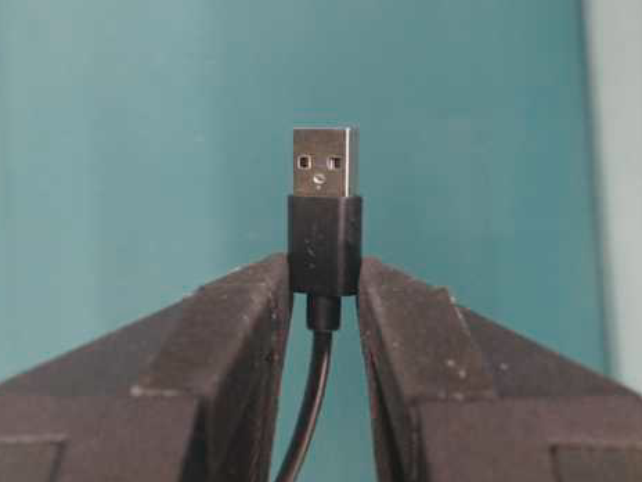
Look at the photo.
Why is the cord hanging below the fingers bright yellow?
It isn't yellow; the cord is black.
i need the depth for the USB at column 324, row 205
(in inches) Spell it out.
six inches
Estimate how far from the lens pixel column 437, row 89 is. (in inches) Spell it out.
fourteen inches
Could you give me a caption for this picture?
A gripper's two dark fingers hold a cable connector upright above a teal surface.
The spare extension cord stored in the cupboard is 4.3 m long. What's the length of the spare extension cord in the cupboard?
4.3 m
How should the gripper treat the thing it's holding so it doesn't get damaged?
Grip the plastic housing, don't yank the cord.
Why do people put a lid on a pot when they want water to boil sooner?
The lid traps heat and steam, so the water warms up faster.
